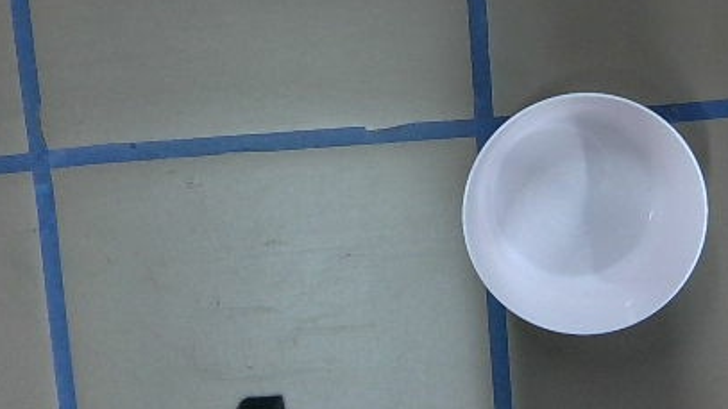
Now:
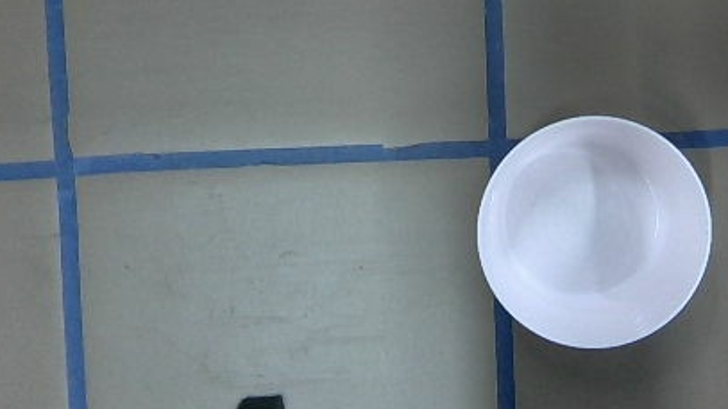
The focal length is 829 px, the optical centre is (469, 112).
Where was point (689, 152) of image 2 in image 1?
[685, 126]
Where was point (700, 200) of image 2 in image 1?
[694, 177]
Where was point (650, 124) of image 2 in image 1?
[642, 98]
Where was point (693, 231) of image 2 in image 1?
[688, 209]
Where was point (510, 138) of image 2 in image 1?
[497, 116]
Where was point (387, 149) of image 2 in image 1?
[370, 131]
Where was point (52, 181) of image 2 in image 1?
[28, 174]
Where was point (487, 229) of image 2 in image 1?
[474, 212]
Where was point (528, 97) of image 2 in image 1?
[515, 72]
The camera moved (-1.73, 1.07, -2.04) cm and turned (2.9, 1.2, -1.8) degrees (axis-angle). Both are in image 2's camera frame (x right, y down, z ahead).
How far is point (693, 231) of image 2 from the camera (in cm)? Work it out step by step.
In image 1: (688, 209)
Lens distortion: small
Corrected for the turn = (688, 209) rotated by (-2.9, -1.2, 1.8) degrees = (667, 258)
Parallax in y = 258 - 231 = 27 px
Pixels from centre = 258 - 112 = 146 px
Depth = (focal length * move down - pixels from centre * move ahead) / parallax = (829 * 1.07 - 146 * (-2.04)) / 27 = (887.03 - (-297.84)) / 27 = 1184.87 / 27 = 43.9 cm
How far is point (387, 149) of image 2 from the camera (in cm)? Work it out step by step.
In image 1: (370, 131)
Lens distortion: small
Corrected for the turn = (370, 131) rotated by (-2.9, -1.2, 1.8) degrees = (351, 170)
Parallax in x = 351 - 387 = -36 px
Pixels from centre = 351 - 469 = -118 px
Depth = (focal length * move right - pixels from centre * move ahead) / parallax = (829 * (-1.73) - (-118) * (-2.04)) / (-36) = (-1434.17 - 240.72) / (-36) = -1674.89 / (-36) = 46.5 cm
